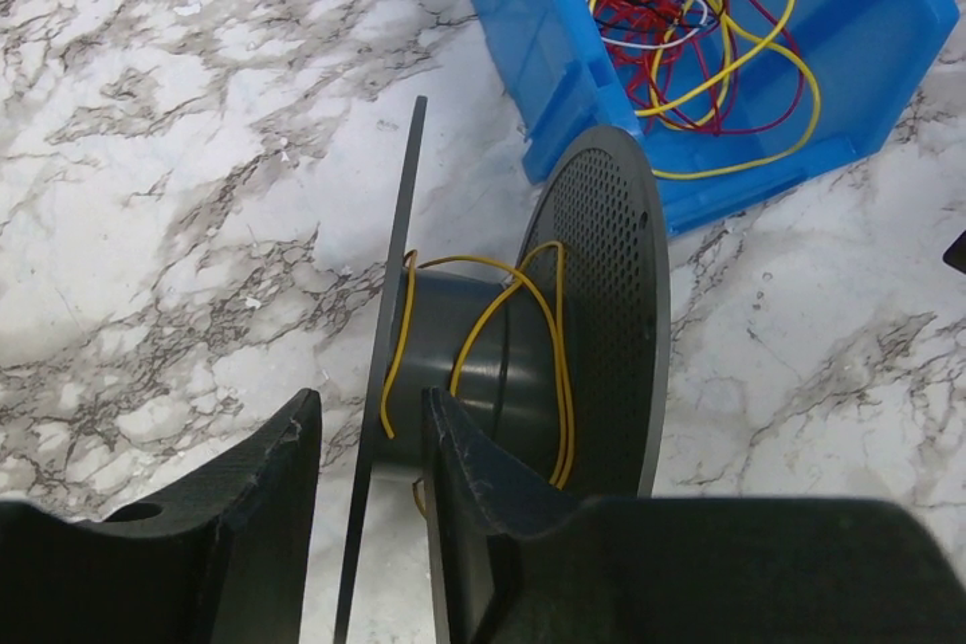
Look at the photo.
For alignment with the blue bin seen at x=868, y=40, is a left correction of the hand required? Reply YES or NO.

NO

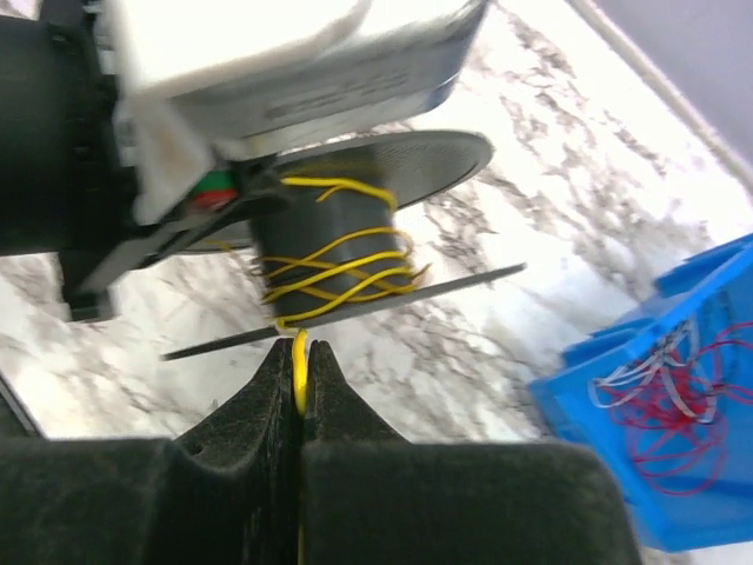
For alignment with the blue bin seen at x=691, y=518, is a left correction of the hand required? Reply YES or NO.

NO

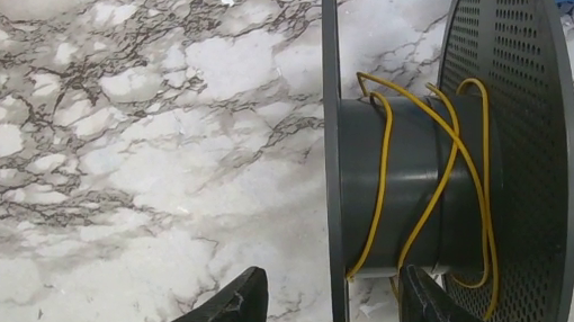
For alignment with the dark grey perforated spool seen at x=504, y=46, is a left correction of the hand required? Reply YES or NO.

NO

